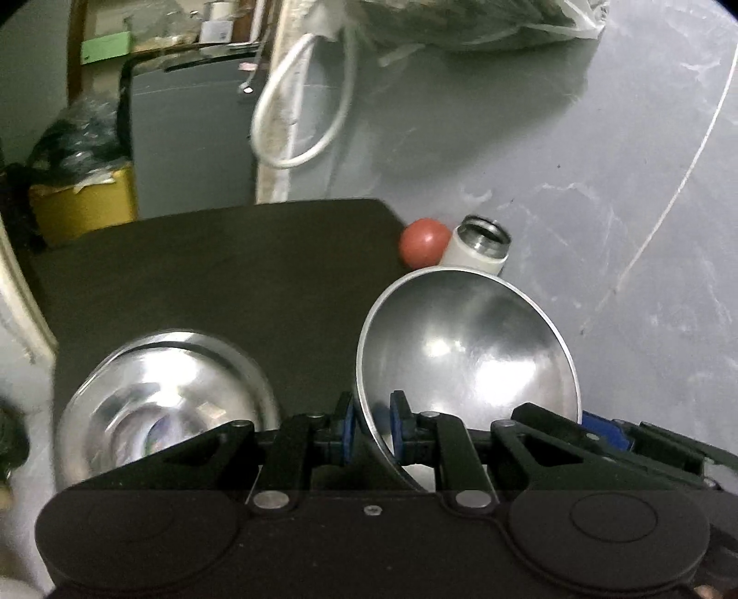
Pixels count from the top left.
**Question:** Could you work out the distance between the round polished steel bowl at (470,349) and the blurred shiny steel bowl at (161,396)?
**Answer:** 22.8 centimetres.

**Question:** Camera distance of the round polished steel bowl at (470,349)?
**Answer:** 20.4 centimetres.

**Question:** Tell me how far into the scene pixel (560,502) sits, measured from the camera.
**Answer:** 5.2 centimetres.

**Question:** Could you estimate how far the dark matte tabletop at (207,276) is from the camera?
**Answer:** 34.2 centimetres.

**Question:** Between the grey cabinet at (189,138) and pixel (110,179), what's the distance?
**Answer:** 64.4 centimetres.

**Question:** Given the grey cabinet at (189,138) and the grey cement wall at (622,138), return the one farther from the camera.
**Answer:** The grey cabinet.

